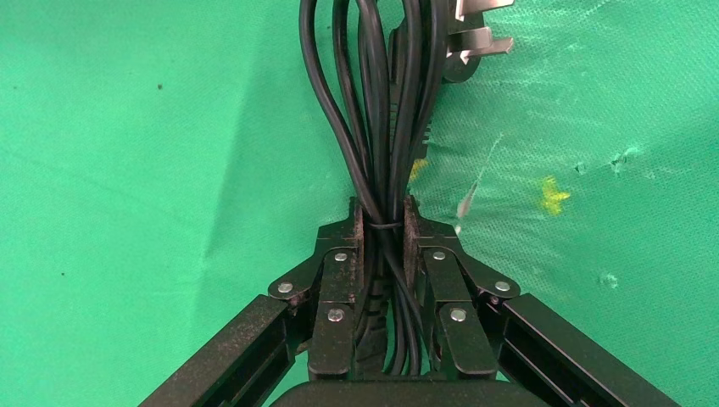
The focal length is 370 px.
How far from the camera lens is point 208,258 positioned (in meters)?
0.206

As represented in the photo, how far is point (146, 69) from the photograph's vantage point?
0.196 m

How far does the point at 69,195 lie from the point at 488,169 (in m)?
0.244

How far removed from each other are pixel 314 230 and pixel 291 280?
72 millimetres

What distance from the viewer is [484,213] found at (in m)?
0.162

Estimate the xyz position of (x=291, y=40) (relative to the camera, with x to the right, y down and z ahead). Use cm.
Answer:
(-3.2, -7.9, 17.2)

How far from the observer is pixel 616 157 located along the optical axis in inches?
5.76

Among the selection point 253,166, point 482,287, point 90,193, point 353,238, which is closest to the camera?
point 482,287

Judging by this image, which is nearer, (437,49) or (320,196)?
(437,49)

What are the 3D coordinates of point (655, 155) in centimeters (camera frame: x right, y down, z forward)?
(11.6, -2.1, 14.3)

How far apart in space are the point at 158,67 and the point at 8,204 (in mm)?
151

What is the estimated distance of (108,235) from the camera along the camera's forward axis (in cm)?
22.2

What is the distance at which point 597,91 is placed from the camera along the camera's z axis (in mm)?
144

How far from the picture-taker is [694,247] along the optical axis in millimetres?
145

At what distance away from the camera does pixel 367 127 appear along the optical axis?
5.87 inches

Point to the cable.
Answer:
(377,102)

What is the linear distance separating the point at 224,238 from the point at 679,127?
0.211 m

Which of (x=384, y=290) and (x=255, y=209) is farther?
(x=255, y=209)
